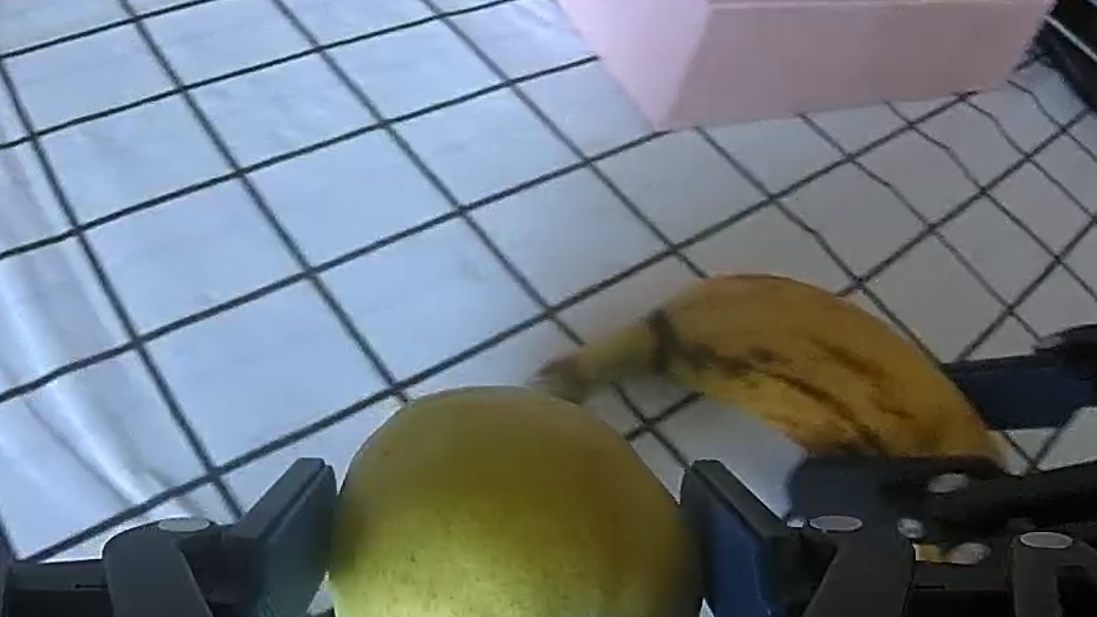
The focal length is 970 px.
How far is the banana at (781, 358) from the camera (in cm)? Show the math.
Actual size ≈ 3.5 cm
Endpoints: (768, 422), (798, 281)
Size in the image = sqrt((798 - 768)^2 + (422 - 281)^2) = 144 px
Depth = focal length * actual size / size in the image = 970 * 3.5 / 144 = 23.6 cm
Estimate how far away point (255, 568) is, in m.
0.093
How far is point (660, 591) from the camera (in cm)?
11.3
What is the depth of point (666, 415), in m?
0.230
